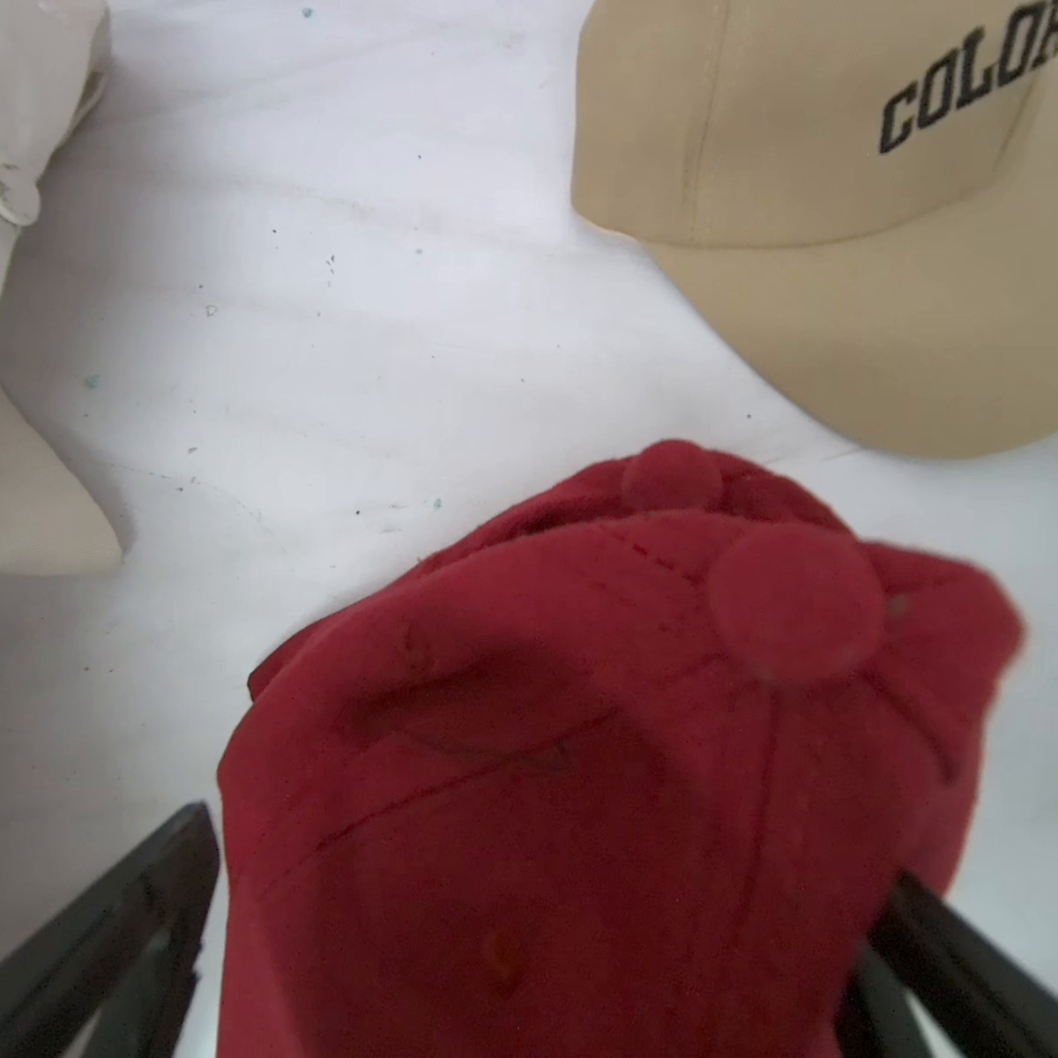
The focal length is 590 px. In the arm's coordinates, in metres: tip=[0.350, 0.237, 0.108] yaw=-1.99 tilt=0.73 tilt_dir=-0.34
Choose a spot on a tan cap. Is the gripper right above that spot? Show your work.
Tan cap: at (902, 185)
Spot straight below the gripper: (527, 764)
Error right in the picture ≈ 0.114 m
Error up in the picture ≈ 0.158 m
Picture right, in the arm's axes = (cos(yaw), sin(yaw)) = (cos(-1.99), sin(-1.99)) = (-0.407, -0.913)
Picture up, in the arm's axes = (-sin(yaw), cos(yaw)) = (0.913, -0.407)
Move = error right · picture right + error up · picture up = 0.114 · (-0.407, -0.913) + 0.158 · (0.913, -0.407) = (0.098, -0.168) m
Target = tip + move = (0.350, 0.237) + (0.098, -0.168) = (0.448, 0.069) m
Length of the move = √(0.098² + (-0.168)²) = 0.194 m
Lined up (within 0.02 m)? 0.194 ≥ 0.02, so no
